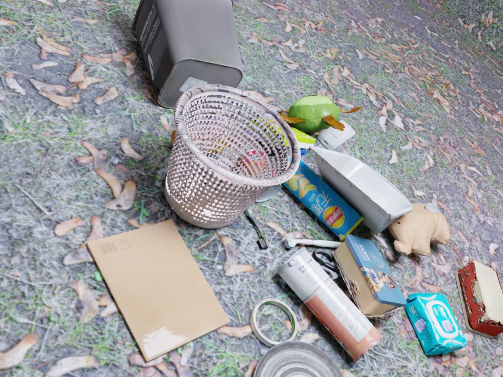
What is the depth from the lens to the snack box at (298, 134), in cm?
112.1
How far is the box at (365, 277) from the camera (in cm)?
98.3
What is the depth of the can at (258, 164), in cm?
101.8
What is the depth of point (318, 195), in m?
1.037
